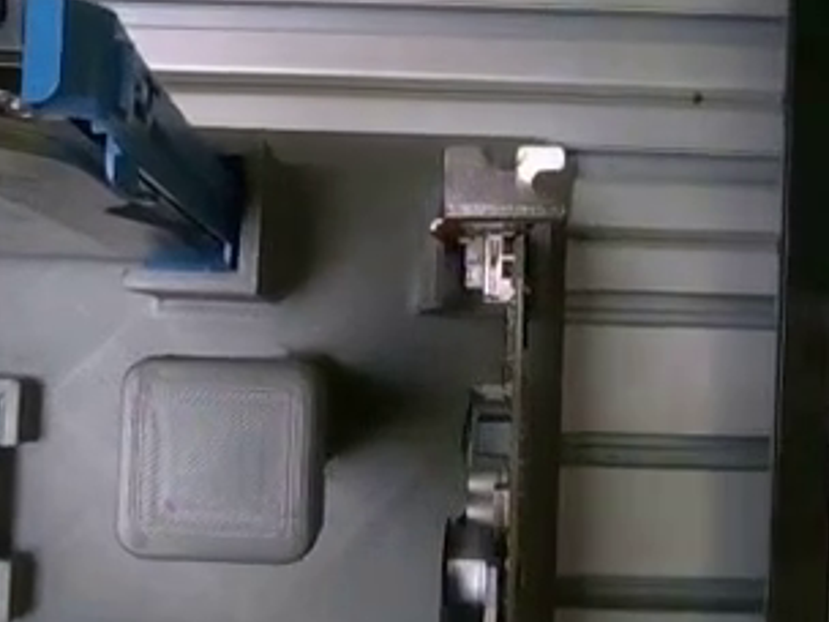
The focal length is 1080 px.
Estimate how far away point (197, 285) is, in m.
0.259
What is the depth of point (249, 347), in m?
0.295
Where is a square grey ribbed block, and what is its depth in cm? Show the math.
Position in the image: (224, 435)
Endpoints: (123, 455), (322, 464)
Apparent size = sqrt((322 - 123)^2 + (464 - 455)^2) = 199 px
Actual size ≈ 2.9 cm
Distance = focal length * actual size / apparent size = 1080 * 2.9 / 199 = 15.7 cm
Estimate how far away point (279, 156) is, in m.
0.298
